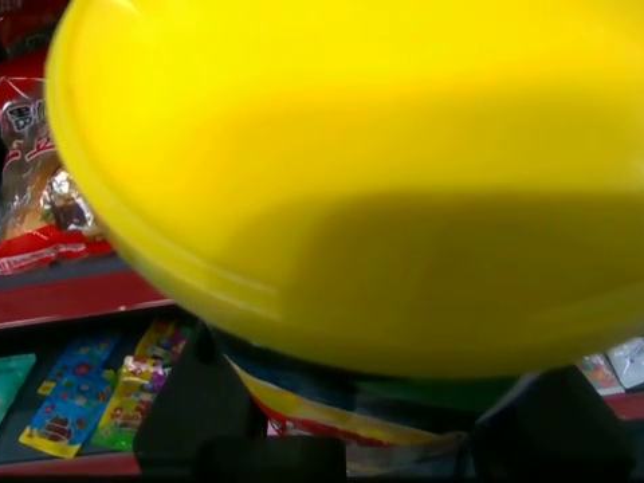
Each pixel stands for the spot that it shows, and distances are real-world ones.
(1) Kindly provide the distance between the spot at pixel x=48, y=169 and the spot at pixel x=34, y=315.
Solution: 15.3 centimeters
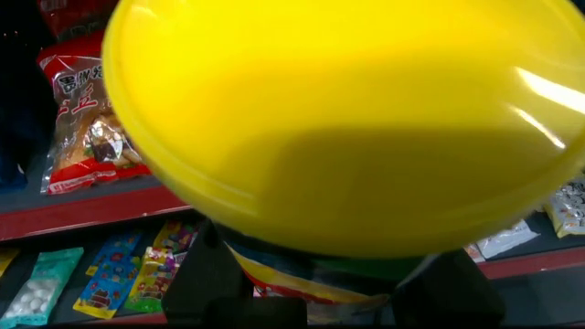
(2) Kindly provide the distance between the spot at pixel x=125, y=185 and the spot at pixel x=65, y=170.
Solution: 10.8 centimeters
